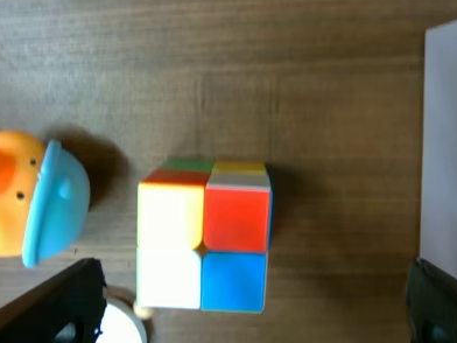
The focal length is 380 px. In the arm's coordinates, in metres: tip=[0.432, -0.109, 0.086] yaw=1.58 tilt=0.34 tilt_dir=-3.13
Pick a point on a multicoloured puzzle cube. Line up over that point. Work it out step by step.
Multicoloured puzzle cube: at (203, 198)
Where the gripper would land: (255, 219)
Offset right in the picture ≈ -0.020 m
Offset up in the picture ≈ 0.007 m
Picture right, in the arm's axes = (cos(yaw), sin(yaw)) = (cos(1.58), sin(1.58)) = (-0.009, 1.000)
Picture up, in the arm's axes = (-sin(yaw), cos(yaw)) = (-1.000, -0.009)
Move = offset right × picture right + offset up × picture up = -0.020 × (-0.009, 1.000) + 0.007 × (-1.000, -0.009) = (-0.007, -0.020) m
New position = tip + move = (0.432, -0.109) + (-0.007, -0.020) = (0.425, -0.129) m
Length of the move = √((-0.007)² + (-0.020)²) = 0.021 m
Already lined up (within 0.02 m)? 0.021 ≥ 0.02, so no
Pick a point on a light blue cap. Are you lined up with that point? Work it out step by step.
Light blue cap: at (58, 210)
Where the gripper would land: (255, 219)
Offset right in the picture ≈ -0.081 m
Offset up in the picture ≈ -0.001 m
Picture right, in the arm's axes = (cos(yaw), sin(yaw)) = (cos(1.58), sin(1.58)) = (-0.009, 1.000)
Picture up, in the arm's axes = (-sin(yaw), cos(yaw)) = (-1.000, -0.009)
Move = offset right × picture right + offset up × picture up = -0.081 × (-0.009, 1.000) + (-0.001) × (-1.000, -0.009) = (0.002, -0.081) m
New position = tip + move = (0.432, -0.109) + (0.002, -0.081) = (0.434, -0.190) m
Length of the move = √(0.002² + (-0.081)²) = 0.081 m
Lined up (within 0.02 m)? 0.081 ≥ 0.02, so no
